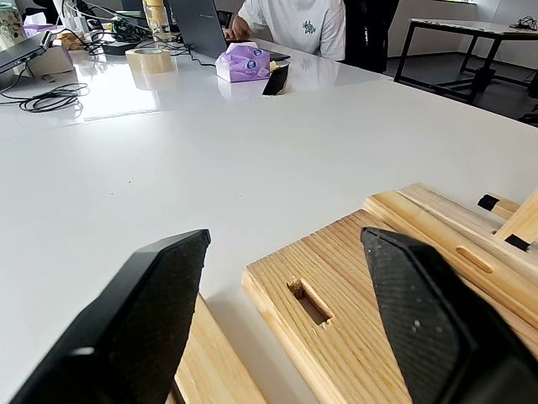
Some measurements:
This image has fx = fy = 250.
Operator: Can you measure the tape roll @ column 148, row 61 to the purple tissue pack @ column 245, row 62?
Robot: approximately 26.7 centimeters
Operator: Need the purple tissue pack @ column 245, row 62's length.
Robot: approximately 13.9 centimeters
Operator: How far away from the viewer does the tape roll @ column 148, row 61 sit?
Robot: approximately 67.5 centimeters
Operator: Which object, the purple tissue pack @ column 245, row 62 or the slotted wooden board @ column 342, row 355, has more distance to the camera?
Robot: the purple tissue pack
